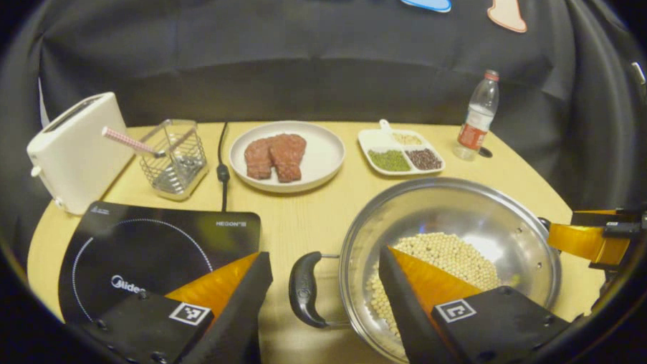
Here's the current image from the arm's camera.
How far into the scene is point (499, 64), counting from the camera? In m, please. Tell me briefly.
Answer: 0.421 m, roughly.
What's the camera depth reading for the cooktop at (147, 252)? In m, please. Tell me briefly.
Answer: Roughly 0.186 m from the viewpoint.
Say how far point (351, 160) is from the cooktop at (147, 252). In m, please. Tell me briefly.
Answer: Best guess: 0.372 m.
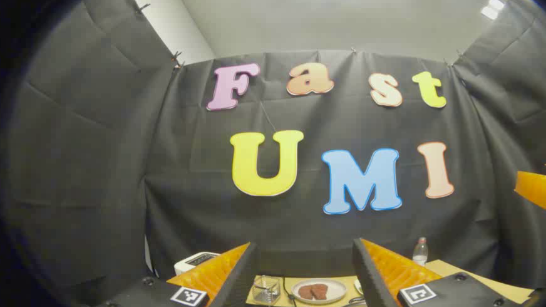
How far into the scene is point (260, 206), counting from the camera? In m, please. Tell me briefly.
Answer: 0.877 m, roughly.
What's the camera depth reading for point (451, 211)? In m, please. Tell me briefly.
Answer: Roughly 0.658 m from the viewpoint.
Say how far point (339, 145) is from point (335, 141). In m, please. Tell me briefly.
Answer: Best guess: 0.027 m.
